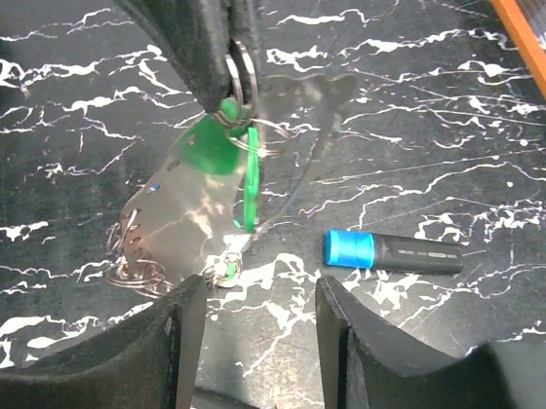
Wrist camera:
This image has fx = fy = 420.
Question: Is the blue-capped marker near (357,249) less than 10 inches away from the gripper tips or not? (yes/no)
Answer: Yes.

